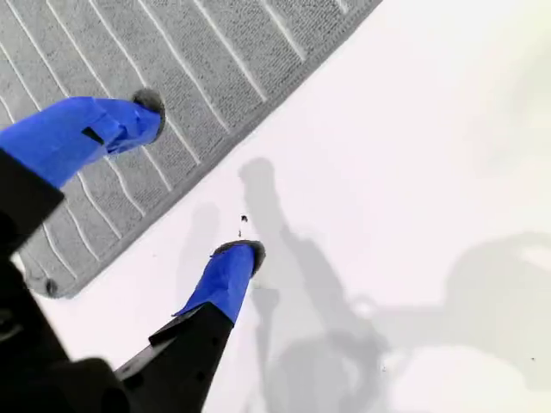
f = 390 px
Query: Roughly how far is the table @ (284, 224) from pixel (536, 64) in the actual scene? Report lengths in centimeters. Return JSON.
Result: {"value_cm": 12.0}
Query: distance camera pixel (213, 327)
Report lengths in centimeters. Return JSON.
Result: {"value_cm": 9.9}
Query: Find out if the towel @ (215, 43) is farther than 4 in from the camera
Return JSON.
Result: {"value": true}
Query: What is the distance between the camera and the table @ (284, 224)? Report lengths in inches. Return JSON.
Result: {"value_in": 7.4}
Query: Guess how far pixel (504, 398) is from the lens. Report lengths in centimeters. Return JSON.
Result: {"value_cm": 15.9}
